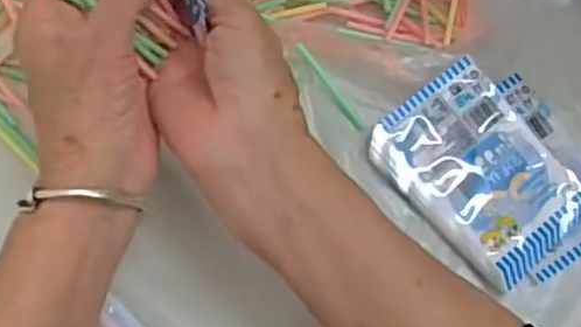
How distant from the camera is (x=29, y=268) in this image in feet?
1.06

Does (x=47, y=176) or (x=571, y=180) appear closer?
(x=47, y=176)

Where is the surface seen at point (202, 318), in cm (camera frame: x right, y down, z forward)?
(-4.5, 8.1, 40.4)

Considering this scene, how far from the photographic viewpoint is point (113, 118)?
1.103 ft

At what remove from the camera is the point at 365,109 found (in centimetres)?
42.6

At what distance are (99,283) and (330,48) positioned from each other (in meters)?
0.18

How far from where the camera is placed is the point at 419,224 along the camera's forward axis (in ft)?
1.35

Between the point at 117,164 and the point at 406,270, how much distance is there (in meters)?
0.14

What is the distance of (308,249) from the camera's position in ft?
1.05

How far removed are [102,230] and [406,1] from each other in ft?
0.71

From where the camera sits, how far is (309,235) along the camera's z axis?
1.053 ft

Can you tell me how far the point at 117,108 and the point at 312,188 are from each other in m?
0.09

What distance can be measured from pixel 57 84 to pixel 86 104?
1.6cm

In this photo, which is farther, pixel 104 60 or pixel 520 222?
pixel 520 222

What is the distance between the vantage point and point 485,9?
41.8 cm

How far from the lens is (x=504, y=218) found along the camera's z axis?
398 millimetres

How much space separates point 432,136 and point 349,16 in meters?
0.09

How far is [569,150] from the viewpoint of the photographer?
41.3 cm

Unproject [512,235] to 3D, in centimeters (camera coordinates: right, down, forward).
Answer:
(11.9, 3.9, 39.3)

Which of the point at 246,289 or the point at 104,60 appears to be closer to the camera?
the point at 104,60

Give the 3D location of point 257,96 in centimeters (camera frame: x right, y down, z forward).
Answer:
(-1.4, -3.0, 32.9)
